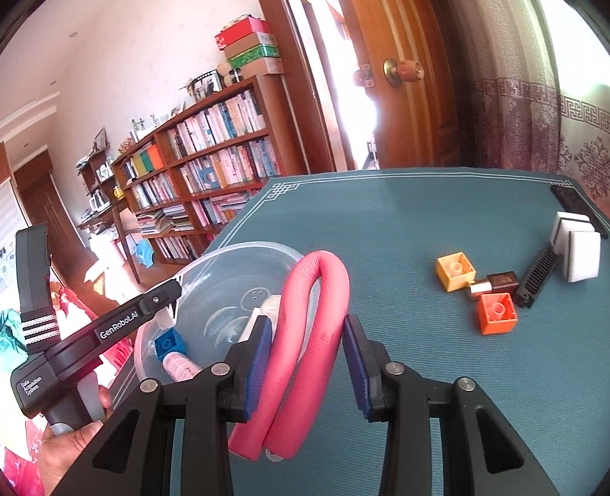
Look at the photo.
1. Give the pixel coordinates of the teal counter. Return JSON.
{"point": [429, 216]}
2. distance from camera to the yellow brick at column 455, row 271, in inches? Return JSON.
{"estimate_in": 8.0}
